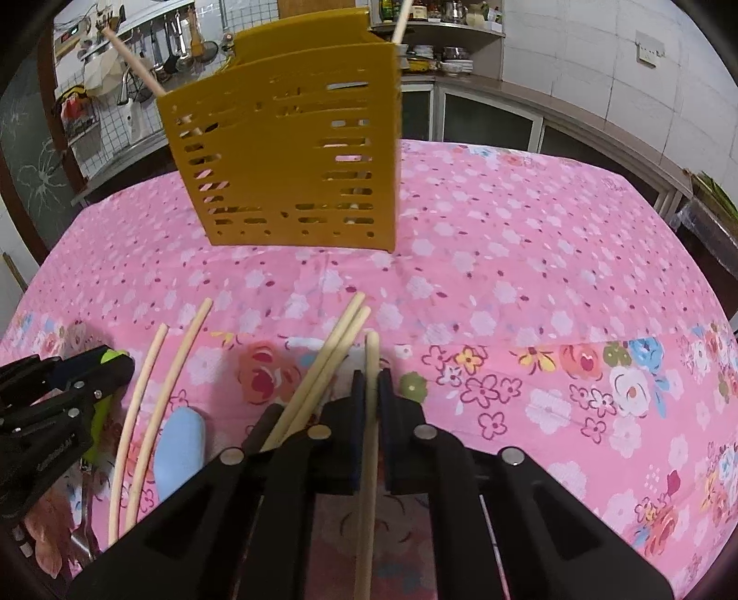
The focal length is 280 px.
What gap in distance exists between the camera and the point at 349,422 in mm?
80

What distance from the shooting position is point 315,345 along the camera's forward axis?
142mm

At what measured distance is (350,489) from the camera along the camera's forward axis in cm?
6.0

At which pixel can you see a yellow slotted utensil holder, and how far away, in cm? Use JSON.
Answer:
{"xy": [286, 161], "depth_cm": 14.5}

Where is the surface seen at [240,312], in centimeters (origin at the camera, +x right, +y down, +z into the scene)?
(-7.7, 0.5, 15.7)

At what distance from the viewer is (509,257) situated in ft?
0.578

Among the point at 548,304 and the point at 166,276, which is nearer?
the point at 548,304

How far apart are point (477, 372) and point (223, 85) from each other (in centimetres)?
20.3

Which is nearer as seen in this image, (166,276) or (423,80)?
(166,276)

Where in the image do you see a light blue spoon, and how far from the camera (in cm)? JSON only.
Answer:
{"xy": [180, 443], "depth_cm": 9.9}

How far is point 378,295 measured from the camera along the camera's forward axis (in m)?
0.161

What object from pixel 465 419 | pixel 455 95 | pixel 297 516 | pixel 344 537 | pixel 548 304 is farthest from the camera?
pixel 455 95

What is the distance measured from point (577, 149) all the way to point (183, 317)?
1.060 m

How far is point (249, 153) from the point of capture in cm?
14.1

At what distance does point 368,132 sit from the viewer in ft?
0.419

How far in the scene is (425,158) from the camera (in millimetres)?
279

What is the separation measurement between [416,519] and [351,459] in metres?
0.057

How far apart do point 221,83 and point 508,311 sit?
209 millimetres

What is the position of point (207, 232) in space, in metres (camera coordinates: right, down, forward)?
(-0.129, -0.057, 0.195)

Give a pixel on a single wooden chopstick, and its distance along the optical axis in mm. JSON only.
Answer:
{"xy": [371, 350], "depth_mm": 135}
